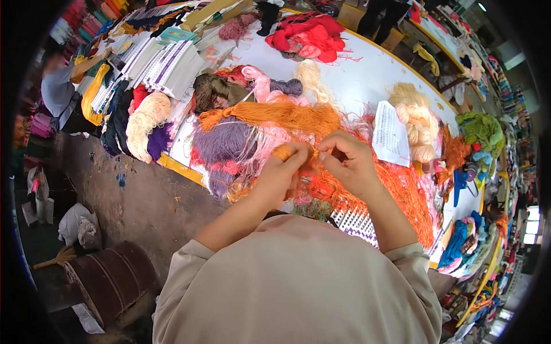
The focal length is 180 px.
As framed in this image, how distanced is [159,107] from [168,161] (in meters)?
0.259

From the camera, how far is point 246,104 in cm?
56.6

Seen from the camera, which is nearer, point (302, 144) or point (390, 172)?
point (302, 144)

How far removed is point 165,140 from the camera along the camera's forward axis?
2.232 feet

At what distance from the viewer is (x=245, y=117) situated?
1.878ft

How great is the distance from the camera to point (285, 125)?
2.142 ft

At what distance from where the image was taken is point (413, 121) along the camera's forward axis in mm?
689

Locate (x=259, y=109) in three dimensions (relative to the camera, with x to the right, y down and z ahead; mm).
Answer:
(-76, -223, 580)

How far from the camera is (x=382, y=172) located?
68.1cm

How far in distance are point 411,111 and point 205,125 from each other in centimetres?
95.1

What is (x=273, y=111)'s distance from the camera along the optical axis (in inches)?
23.87

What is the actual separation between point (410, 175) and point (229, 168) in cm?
83.2

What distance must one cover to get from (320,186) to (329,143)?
442 millimetres

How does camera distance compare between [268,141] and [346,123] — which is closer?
[268,141]

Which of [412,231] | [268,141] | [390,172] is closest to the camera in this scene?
[412,231]

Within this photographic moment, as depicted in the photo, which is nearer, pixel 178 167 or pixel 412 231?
pixel 412 231

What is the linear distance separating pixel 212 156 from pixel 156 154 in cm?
33.5

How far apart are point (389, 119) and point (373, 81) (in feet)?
0.895

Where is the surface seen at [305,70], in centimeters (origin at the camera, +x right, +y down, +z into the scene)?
(11.5, -49.8, 74.0)

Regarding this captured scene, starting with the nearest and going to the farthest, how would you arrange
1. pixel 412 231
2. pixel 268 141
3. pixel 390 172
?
pixel 412 231, pixel 268 141, pixel 390 172

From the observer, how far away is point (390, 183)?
27.00 inches

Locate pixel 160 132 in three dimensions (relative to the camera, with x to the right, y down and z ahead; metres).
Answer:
(-0.564, -0.193, 0.671)

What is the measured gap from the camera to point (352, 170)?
256mm
